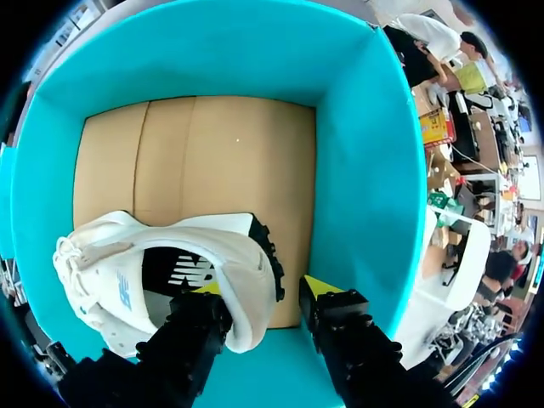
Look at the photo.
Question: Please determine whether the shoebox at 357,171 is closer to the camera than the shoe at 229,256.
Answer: No.

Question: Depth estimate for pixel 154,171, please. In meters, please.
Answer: About 0.169m.

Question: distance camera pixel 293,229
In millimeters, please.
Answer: About 194mm.

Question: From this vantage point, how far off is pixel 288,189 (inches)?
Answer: About 7.5in.

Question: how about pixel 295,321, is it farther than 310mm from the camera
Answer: No.

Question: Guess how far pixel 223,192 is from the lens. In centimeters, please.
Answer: About 18.1cm.

